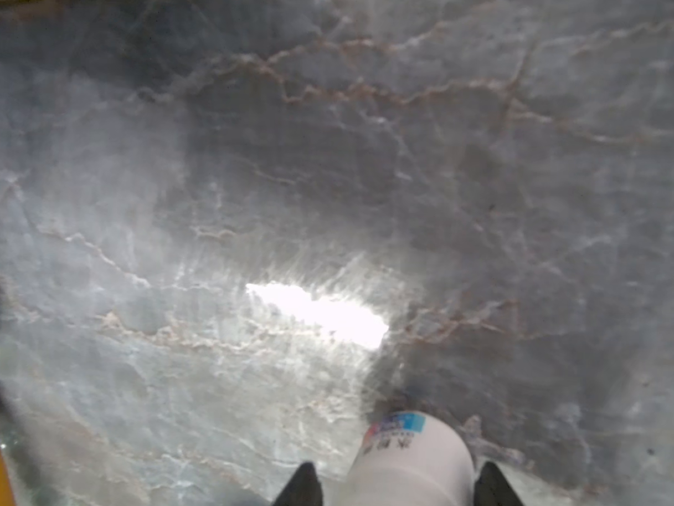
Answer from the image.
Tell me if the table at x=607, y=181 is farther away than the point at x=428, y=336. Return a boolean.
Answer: False
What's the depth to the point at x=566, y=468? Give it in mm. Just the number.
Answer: 87
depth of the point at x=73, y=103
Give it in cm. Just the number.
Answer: 13
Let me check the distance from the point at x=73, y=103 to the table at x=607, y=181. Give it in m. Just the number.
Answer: 0.15
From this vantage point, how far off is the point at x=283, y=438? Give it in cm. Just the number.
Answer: 12
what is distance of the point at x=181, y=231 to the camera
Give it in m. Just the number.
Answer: 0.12
